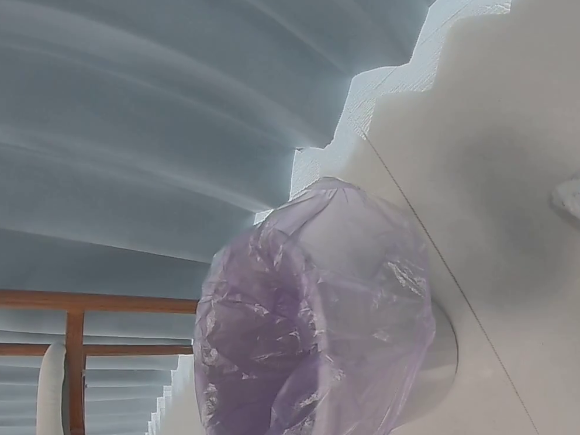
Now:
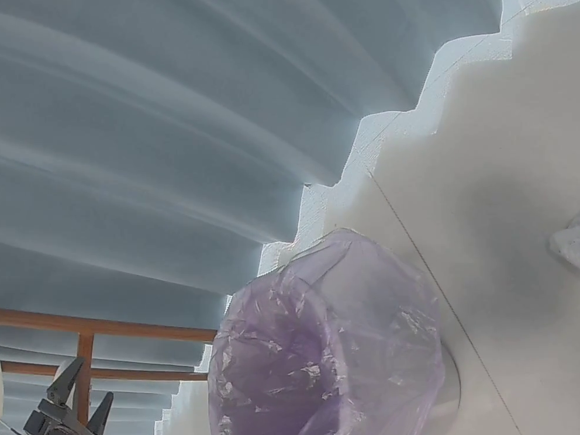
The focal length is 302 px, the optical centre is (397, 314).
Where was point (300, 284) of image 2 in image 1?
[278, 236]
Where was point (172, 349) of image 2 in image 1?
[167, 323]
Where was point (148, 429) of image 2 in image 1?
[150, 406]
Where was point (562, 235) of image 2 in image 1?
[566, 187]
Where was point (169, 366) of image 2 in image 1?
[165, 339]
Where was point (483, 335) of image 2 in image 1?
[481, 297]
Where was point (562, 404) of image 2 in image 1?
[565, 369]
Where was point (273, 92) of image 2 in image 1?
[259, 50]
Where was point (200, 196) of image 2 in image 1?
[186, 163]
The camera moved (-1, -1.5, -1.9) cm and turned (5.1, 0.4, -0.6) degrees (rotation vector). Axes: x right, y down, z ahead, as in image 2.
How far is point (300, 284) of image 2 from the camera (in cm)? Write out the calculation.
In image 1: (278, 236)
Lens distortion: too large to triangulate
Estimated depth ≈ 23.2 cm
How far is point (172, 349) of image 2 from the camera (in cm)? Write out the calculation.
In image 1: (167, 323)
Lens distortion: too large to triangulate
Estimated depth ≈ 73.5 cm
